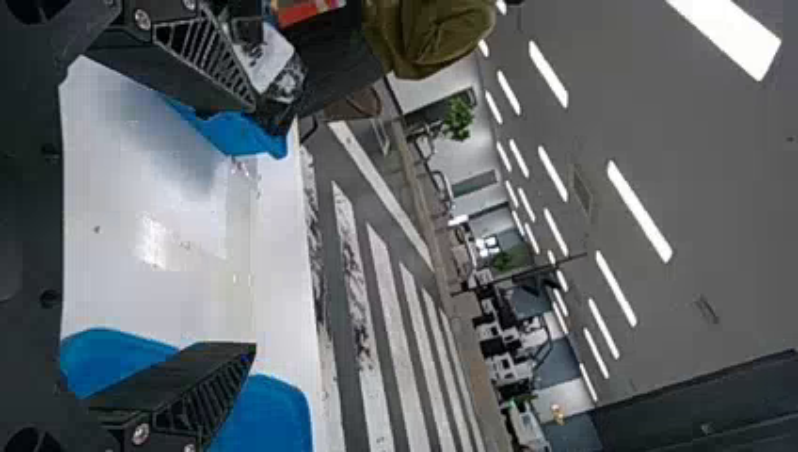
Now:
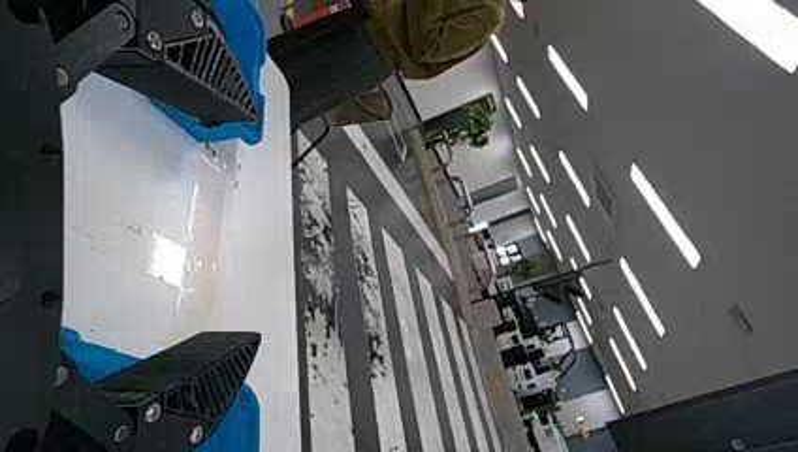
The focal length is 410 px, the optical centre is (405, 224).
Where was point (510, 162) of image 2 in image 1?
[490, 156]
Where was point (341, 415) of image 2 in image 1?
[332, 408]
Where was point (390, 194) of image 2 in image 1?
[374, 188]
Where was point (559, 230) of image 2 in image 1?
[538, 224]
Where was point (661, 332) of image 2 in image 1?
[633, 323]
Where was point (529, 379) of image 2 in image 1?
[507, 369]
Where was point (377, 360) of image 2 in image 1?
[364, 353]
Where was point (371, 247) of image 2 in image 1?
[356, 242]
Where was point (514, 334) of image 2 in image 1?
[493, 325]
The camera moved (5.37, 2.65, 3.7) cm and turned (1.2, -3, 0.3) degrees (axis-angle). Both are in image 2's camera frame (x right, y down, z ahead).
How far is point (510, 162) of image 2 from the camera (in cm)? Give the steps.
Match in image 1: (490, 156)
Lens distortion: small
Without the rotation = (490, 156) rotated by (-1.2, 3, -0.3) degrees = (512, 164)
Shift in x = 512 − 510 = 2 px, too small to triangulate
Depth ≈ 750.1 cm
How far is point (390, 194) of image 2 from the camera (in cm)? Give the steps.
Match in image 1: (374, 188)
Lens distortion: small
Without the rotation = (374, 188) rotated by (-1.2, 3, -0.3) degrees = (395, 197)
Shift in x = 395 − 390 = 5 px, too small to triangulate
Depth ≈ 496.1 cm
